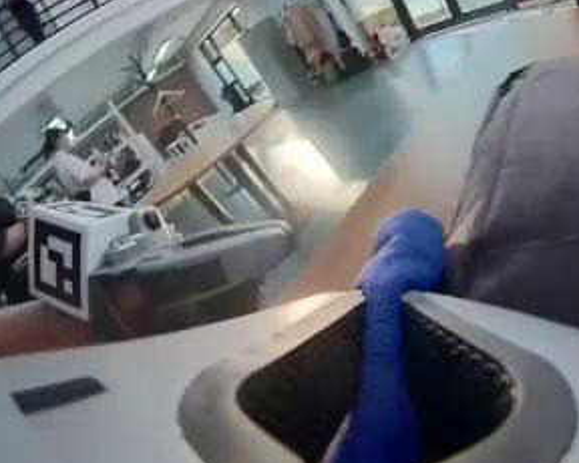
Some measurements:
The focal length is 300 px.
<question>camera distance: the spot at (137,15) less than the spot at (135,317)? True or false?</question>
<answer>False.</answer>
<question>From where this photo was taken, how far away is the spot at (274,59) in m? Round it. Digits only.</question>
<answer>5.1</answer>
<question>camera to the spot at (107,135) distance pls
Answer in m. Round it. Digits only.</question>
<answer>4.9</answer>
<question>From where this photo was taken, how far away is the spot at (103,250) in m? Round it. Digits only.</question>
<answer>0.2</answer>
